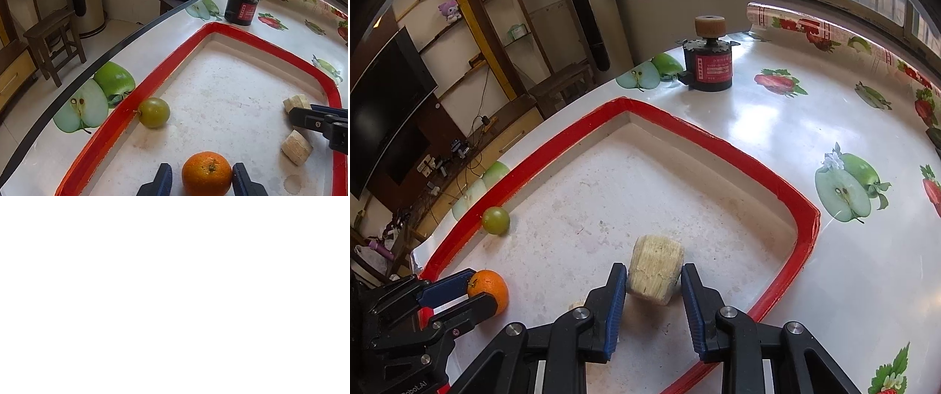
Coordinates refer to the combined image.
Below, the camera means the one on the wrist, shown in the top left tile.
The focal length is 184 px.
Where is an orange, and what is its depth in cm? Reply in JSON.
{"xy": [207, 175], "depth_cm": 11.2}
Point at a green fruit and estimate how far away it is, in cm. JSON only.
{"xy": [154, 113], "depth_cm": 14.6}
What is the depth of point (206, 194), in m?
0.11
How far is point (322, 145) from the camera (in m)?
0.18
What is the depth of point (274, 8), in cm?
43.6
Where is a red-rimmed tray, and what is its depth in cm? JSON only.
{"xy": [269, 46], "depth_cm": 23.1}
